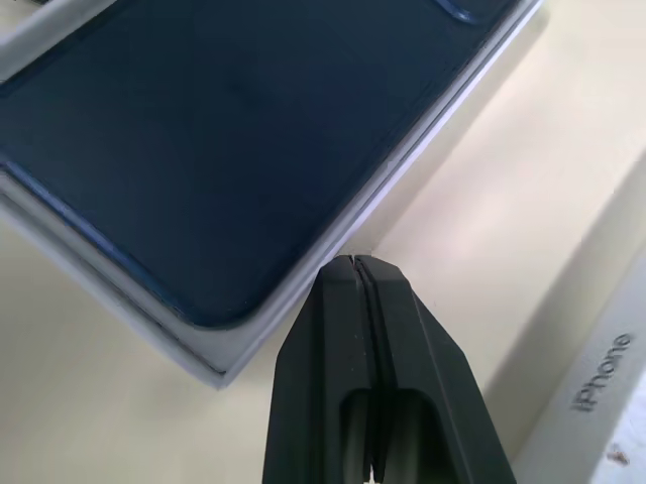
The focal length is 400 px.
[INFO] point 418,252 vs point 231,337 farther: point 418,252
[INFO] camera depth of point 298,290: 3.7in
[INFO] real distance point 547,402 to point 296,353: 3.5in
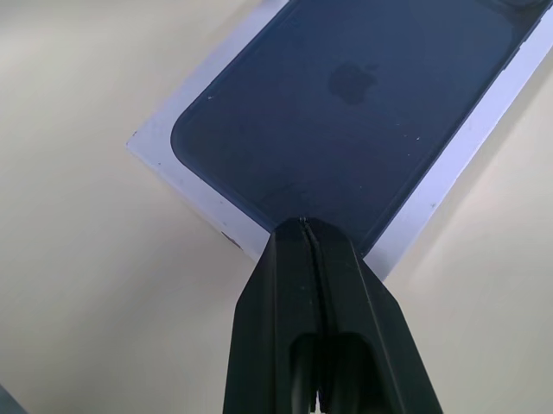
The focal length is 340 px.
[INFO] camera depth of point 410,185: 3.9in
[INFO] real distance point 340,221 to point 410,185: 0.9in
